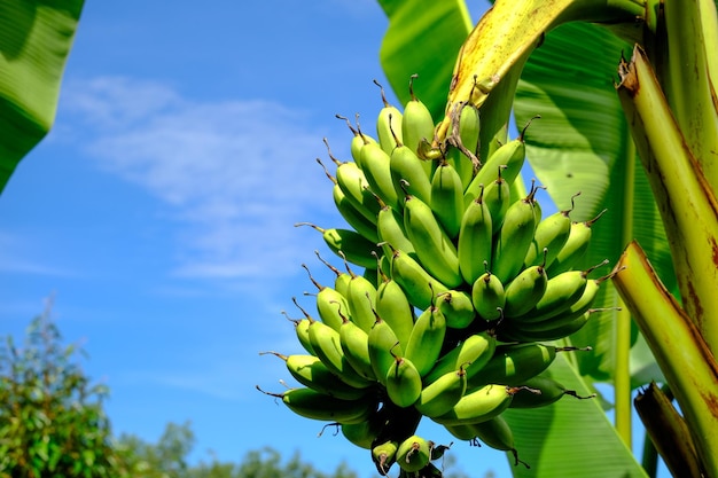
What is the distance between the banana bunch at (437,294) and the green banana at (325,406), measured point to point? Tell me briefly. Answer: Around 0.18 m, point to point.
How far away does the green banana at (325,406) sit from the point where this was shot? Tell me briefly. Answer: Its depth is about 1.37 m.
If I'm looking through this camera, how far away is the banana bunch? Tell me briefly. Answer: I'd estimate 1.34 m.
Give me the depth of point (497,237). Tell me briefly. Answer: Close to 1.38 m.
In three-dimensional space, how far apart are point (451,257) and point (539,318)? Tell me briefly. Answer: Best guess: 0.12 m.
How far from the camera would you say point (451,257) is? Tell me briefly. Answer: Close to 1.36 m.
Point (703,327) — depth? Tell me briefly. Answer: The camera is 1.58 m from point (703,327).
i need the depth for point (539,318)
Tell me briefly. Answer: Its depth is about 1.37 m.
